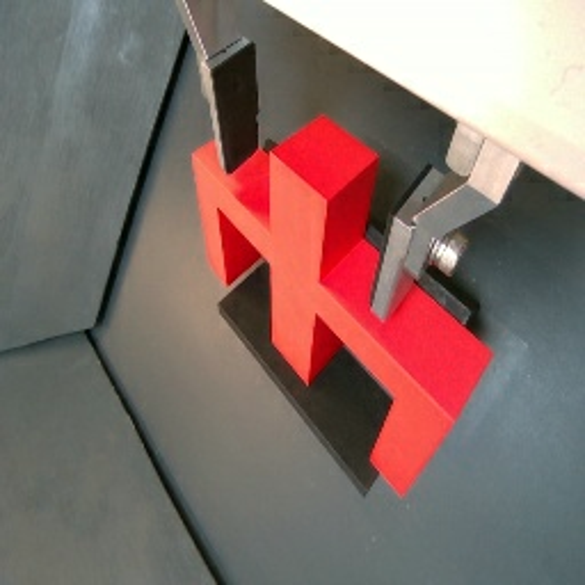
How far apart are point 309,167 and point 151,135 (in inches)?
9.35

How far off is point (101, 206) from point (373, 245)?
262 mm

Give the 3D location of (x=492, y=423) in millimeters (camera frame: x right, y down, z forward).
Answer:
(104, 50, 178)

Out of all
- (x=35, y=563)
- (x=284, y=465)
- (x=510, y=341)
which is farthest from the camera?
(x=35, y=563)

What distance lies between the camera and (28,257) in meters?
0.328

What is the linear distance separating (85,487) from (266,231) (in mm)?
258

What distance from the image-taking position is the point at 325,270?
0.483 feet

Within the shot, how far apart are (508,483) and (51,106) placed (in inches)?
14.74

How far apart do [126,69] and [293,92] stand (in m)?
0.147

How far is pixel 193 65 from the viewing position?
29.0 cm

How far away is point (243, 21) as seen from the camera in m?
0.262

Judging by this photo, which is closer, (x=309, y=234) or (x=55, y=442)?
(x=309, y=234)

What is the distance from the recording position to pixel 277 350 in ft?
0.693

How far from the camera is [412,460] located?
0.151 m

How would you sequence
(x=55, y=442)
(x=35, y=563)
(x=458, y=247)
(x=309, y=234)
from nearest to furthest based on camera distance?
(x=458, y=247), (x=309, y=234), (x=35, y=563), (x=55, y=442)

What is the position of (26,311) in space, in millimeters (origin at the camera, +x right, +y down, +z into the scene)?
(-254, 15, 345)

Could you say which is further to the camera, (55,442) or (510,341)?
(55,442)

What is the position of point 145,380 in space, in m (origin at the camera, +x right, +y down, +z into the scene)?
(-0.129, 0.061, 0.326)

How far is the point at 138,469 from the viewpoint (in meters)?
0.308

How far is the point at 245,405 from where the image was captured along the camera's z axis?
0.863ft

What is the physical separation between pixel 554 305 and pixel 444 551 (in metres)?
0.111

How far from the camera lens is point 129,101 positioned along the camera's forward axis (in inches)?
11.60

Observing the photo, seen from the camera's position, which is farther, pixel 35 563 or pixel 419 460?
pixel 35 563
